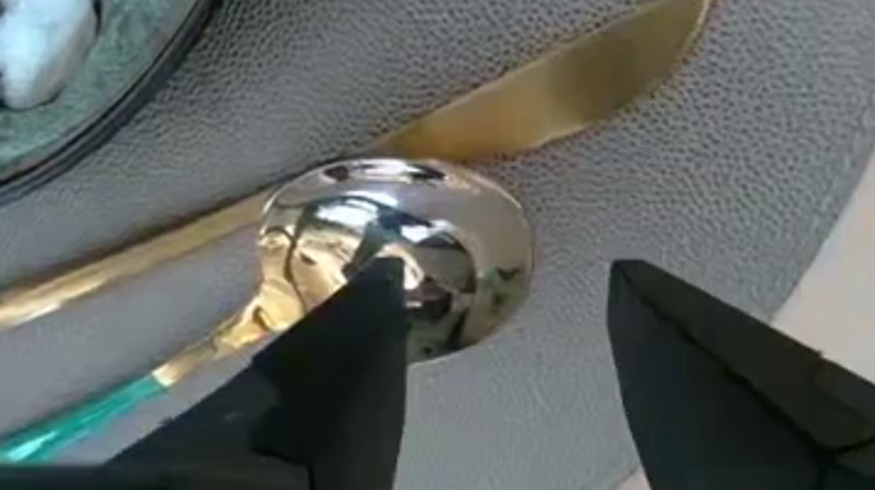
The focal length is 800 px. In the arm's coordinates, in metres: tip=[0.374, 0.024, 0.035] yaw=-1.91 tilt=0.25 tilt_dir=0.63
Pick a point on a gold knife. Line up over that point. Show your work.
Gold knife: pixel (569, 89)
Going straight down, the gripper lands at: (545, 212)
Offset right in the picture ≈ 0.003 m
Offset up in the picture ≈ 0.023 m
Picture right, in the arm's axes = (cos(yaw), sin(yaw)) = (cos(-1.91), sin(-1.91)) = (-0.333, -0.943)
Picture up, in the arm's axes = (-sin(yaw), cos(yaw)) = (0.943, -0.333)
Move = offset right * picture right + offset up * picture up = 0.003 * (-0.333, -0.943) + 0.023 * (0.943, -0.333) = (0.021, -0.010) m
New position = tip + move = (0.374, 0.024) + (0.021, -0.010) = (0.395, 0.014) m
Length of the move = sqrt(0.021^2 + (-0.010)^2) = 0.023 m
Lined up to begin with (within 0.02 m)? 0.023 >= 0.02, so no
